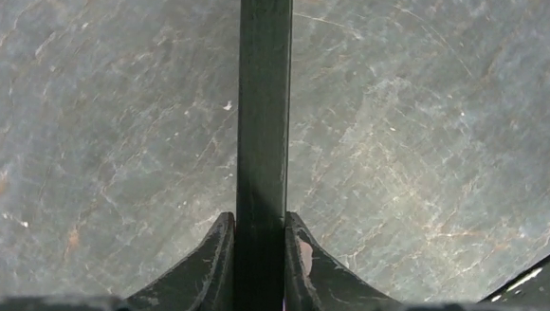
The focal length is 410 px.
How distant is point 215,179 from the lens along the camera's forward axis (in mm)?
457

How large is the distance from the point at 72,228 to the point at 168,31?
24.5cm

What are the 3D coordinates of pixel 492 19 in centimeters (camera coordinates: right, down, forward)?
(23.8, -14.9, 45.5)

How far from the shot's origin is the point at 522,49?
1.503ft

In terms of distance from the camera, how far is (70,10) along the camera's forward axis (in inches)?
17.41

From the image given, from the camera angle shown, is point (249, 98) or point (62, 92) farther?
point (62, 92)

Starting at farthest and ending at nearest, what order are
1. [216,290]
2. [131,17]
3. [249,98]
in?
1. [131,17]
2. [249,98]
3. [216,290]

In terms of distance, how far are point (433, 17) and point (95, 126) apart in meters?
0.391

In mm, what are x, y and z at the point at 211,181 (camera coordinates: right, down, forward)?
(-71, 29, 457)

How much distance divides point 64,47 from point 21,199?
0.177 meters

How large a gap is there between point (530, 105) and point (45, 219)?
1.838 ft

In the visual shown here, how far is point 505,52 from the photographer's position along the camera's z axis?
458 millimetres

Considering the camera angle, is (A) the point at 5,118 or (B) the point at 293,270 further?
(A) the point at 5,118

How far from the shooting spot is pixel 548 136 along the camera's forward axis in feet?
1.524

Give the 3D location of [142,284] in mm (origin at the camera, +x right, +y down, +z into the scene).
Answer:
(-152, 149, 462)

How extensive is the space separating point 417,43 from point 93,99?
36.2cm

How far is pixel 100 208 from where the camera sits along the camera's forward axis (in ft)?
1.493

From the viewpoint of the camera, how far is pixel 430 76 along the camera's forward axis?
0.457m

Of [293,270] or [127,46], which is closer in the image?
[293,270]

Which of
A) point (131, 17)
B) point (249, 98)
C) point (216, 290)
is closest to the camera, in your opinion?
point (216, 290)

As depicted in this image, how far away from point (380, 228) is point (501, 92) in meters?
0.201

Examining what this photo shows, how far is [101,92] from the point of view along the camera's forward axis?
0.448 meters

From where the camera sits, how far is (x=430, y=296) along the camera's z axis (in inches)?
18.60
